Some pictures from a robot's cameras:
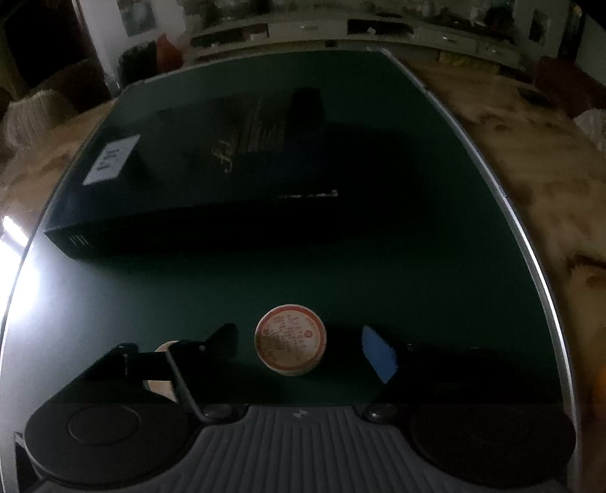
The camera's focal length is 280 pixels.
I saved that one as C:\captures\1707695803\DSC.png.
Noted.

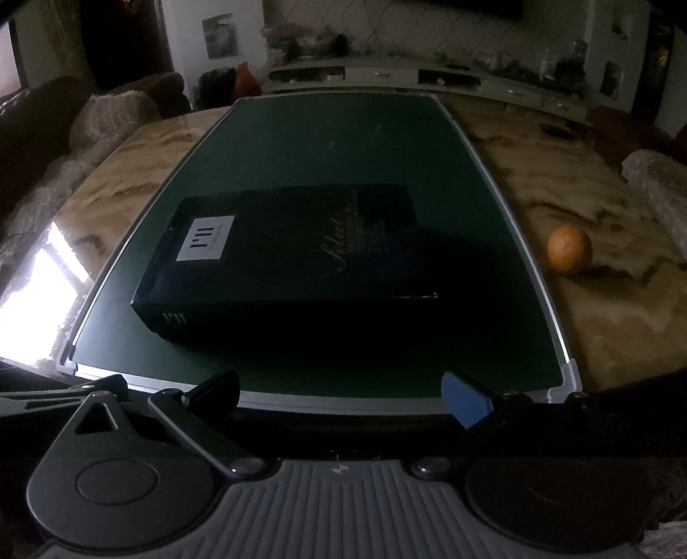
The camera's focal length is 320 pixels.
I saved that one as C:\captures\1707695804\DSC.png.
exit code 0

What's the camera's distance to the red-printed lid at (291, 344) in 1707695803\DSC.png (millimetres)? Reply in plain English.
Roughly 150 mm from the viewpoint.

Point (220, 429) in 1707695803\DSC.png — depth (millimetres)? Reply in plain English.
The depth is 49 mm.

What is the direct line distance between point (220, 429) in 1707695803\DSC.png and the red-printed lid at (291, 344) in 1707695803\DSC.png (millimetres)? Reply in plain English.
102 mm

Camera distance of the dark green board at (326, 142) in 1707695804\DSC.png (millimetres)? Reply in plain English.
That's 547 mm.

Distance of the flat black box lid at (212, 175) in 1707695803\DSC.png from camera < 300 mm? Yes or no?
Yes.

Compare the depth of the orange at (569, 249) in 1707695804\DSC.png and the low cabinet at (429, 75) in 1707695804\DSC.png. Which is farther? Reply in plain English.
The farther one is the low cabinet.

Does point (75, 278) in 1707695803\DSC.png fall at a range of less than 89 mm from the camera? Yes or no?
No.

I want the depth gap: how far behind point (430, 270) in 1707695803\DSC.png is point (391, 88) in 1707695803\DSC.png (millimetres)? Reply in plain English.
Roughly 148 mm.

